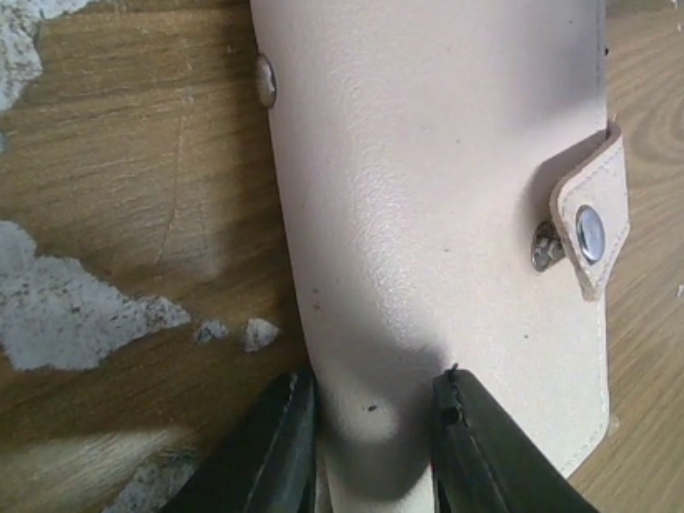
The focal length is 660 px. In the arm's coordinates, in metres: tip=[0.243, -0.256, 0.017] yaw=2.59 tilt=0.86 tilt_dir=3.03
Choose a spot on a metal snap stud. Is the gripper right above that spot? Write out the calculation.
Metal snap stud: pixel (589, 225)
Spot straight below the gripper: (372, 412)
Offset right in the image ≈ 0.041 m
Offset up in the image ≈ 0.024 m
Image right, in the arm's axes = (cos(yaw), sin(yaw)) = (cos(2.59), sin(2.59)) = (-0.852, 0.524)
Image up, in the arm's axes = (-sin(yaw), cos(yaw)) = (-0.524, -0.852)
Move = offset right × image right + offset up × image up = 0.041 × (-0.852, 0.524) + 0.024 × (-0.524, -0.852) = (-0.048, 0.001) m
New position = tip + move = (0.243, -0.256) + (-0.048, 0.001) = (0.195, -0.255) m
Distance to move = √((-0.048)² + 0.001²) = 0.048 m
Lined up (within 0.02 m)? 0.048 ≥ 0.02, so no
